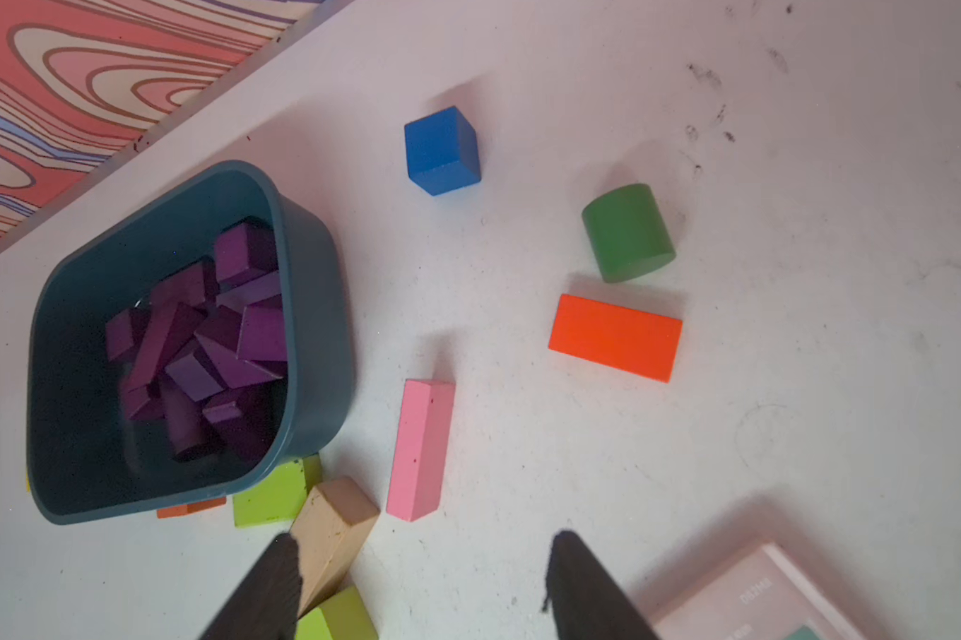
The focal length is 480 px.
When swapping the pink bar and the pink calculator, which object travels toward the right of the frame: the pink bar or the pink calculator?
the pink bar

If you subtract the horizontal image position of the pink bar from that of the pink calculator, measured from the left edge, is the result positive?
yes

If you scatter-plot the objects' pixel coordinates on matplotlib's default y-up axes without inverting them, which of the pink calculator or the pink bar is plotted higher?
the pink calculator

